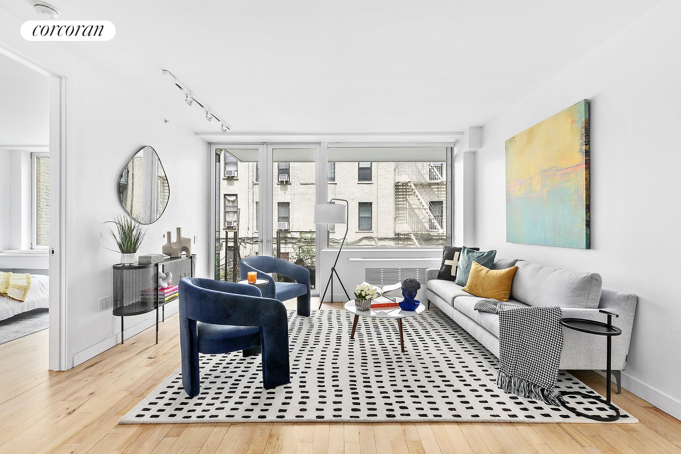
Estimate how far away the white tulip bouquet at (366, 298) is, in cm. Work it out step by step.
Edges: (365, 282), (365, 310)
Physical size ≈ 26.8 cm
Size in pixels = 310 - 282 = 28 px
Focal length ≈ 370 px
Distance = focal length * physical size / size in pixels = 370 * 26.8 / 28 = 354.1 cm
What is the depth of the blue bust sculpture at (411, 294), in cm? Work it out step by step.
Edges: (410, 278), (409, 311)
Physical size ≈ 30.1 cm
Size in pixels = sqrt((410 - 409)^2 + (311 - 278)^2) = 33 px
Distance = focal length * physical size / size in pixels = 370 * 30.1 / 33 = 337.5 cm
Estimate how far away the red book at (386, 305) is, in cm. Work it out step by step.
Edges: (370, 306), (398, 304)
Physical size ≈ 27.5 cm
Size in pixels = sqrt((398 - 370)^2 + (306 - 304)^2) = 28 px
Distance = focal length * physical size / size in pixels = 370 * 27.5 / 28 = 363.4 cm
